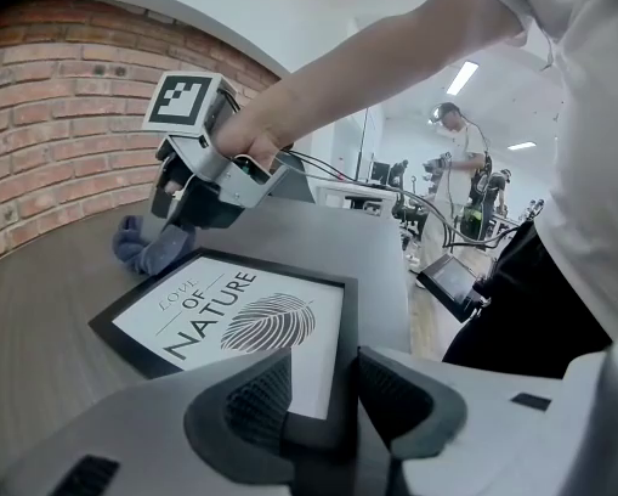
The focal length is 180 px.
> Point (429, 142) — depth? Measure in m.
Point (429, 142) lies at roughly 3.021 m from the camera.
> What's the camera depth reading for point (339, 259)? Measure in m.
In camera coordinates, point (339, 259) has a depth of 0.258 m.
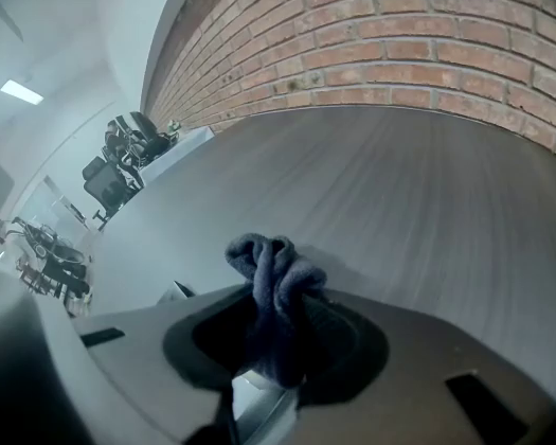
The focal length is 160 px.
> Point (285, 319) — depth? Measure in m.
Point (285, 319) lies at roughly 0.095 m from the camera.
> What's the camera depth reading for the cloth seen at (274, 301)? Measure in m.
In camera coordinates, the cloth seen at (274, 301) has a depth of 0.098 m.
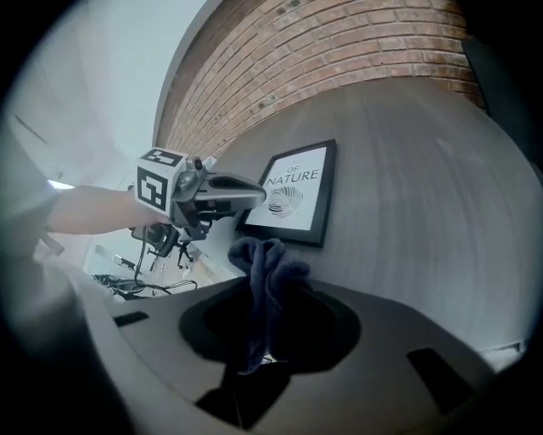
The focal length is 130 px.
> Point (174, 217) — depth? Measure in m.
Point (174, 217) lies at roughly 0.161 m from the camera.
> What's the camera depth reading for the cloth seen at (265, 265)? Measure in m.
In camera coordinates, the cloth seen at (265, 265) has a depth of 0.096 m.
